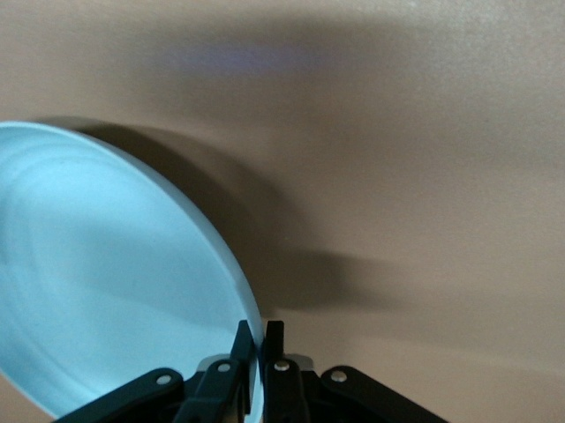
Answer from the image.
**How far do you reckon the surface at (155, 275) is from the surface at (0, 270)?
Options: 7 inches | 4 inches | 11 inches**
4 inches

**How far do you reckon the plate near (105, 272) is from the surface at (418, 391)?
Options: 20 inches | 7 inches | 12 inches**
7 inches

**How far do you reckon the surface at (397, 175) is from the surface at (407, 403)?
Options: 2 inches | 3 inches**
3 inches

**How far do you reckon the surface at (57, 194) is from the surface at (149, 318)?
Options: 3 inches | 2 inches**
3 inches

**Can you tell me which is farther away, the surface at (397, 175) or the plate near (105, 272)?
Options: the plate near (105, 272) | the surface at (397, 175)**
the plate near (105, 272)

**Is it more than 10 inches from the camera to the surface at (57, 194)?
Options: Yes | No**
No

